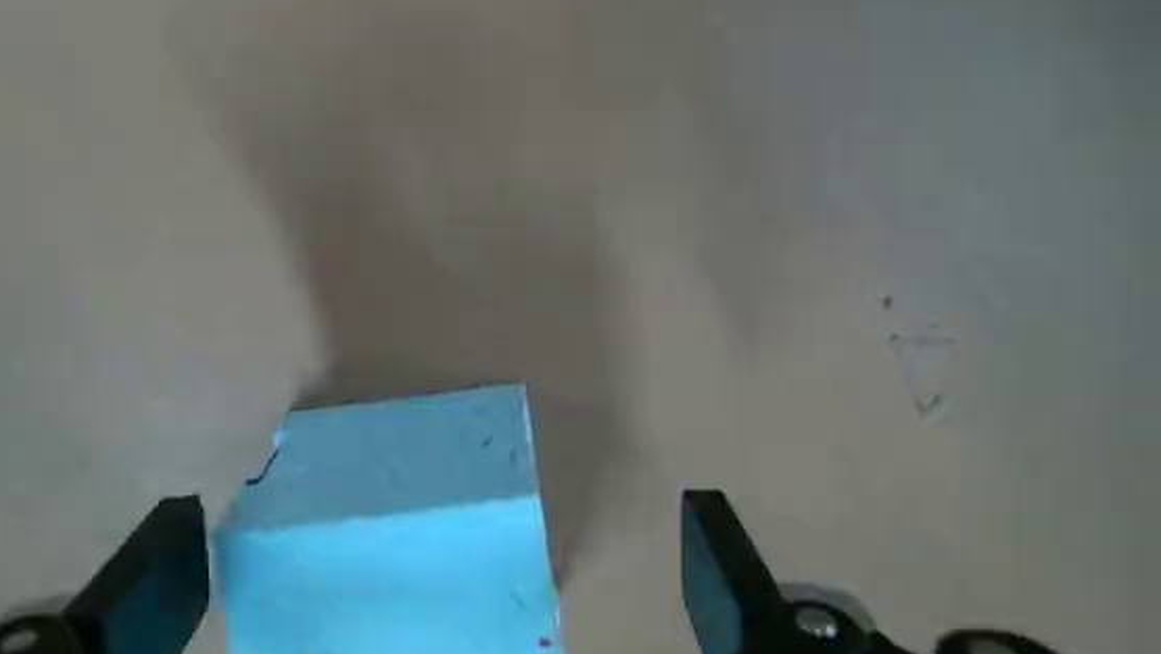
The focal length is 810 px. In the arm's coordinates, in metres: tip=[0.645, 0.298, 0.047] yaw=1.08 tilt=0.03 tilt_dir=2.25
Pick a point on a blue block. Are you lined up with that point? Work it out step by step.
Blue block: pixel (389, 577)
Spot straight below the gripper: (451, 498)
Offset right in the picture ~ -0.010 m
Offset up in the picture ~ -0.005 m
Picture right, in the arm's axes = (cos(yaw), sin(yaw)) = (cos(1.08), sin(1.08)) = (0.471, 0.882)
Picture up, in the arm's axes = (-sin(yaw), cos(yaw)) = (-0.882, 0.471)
Move = offset right * picture right + offset up * picture up = -0.010 * (0.471, 0.882) + (-0.005) * (-0.882, 0.471) = (0.000, -0.011) m
Goal = tip + move = (0.645, 0.298) + (0.000, -0.011) = (0.645, 0.287) m
Distance to move = sqrt(0.000**2 + (-0.011)**2) = 0.011 m
Lined up (within 0.02 m)? 0.011 < 0.02, so yes
